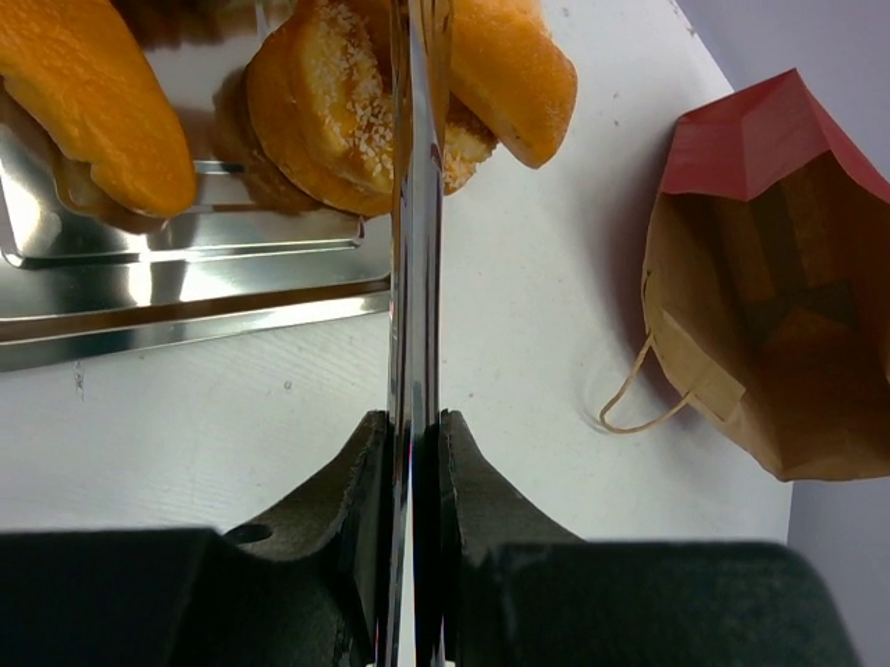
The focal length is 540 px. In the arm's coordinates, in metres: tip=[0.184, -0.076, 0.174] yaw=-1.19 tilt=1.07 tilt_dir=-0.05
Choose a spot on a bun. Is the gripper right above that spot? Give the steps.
Bun: pixel (328, 111)
Going straight down, the gripper lands at: (235, 403)
Gap right in the image ≈ 0.011 m
Gap up in the image ≈ 0.129 m
Image right, in the arm's axes = (cos(yaw), sin(yaw)) = (cos(-1.19), sin(-1.19)) = (0.372, -0.928)
Image up, in the arm's axes = (-sin(yaw), cos(yaw)) = (0.928, 0.372)
Move = gap right * image right + gap up * image up = 0.011 * (0.372, -0.928) + 0.129 * (0.928, 0.372) = (0.124, 0.038) m
Goal = tip + move = (0.184, -0.076) + (0.124, 0.038) = (0.308, -0.038) m
Distance to move = sqrt(0.124^2 + 0.038^2) = 0.130 m
Lined up (within 0.02 m)? 0.130 >= 0.02, so no
